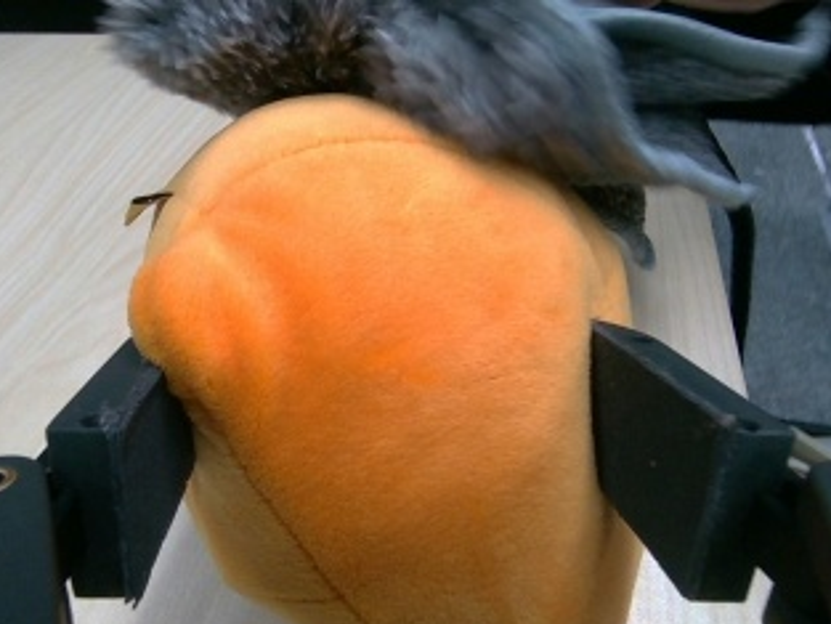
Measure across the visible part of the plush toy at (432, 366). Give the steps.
Real span ≈ 6.3 cm
Edge pixels: (160, 366), (588, 366)
Apparent span = 588 - 160 = 428 px
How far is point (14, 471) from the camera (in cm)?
6.5
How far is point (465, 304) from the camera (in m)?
0.081
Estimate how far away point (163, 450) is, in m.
0.078
